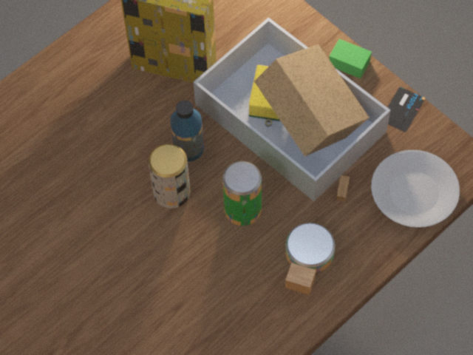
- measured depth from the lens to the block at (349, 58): 2.2 m.
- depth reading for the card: 2.2 m.
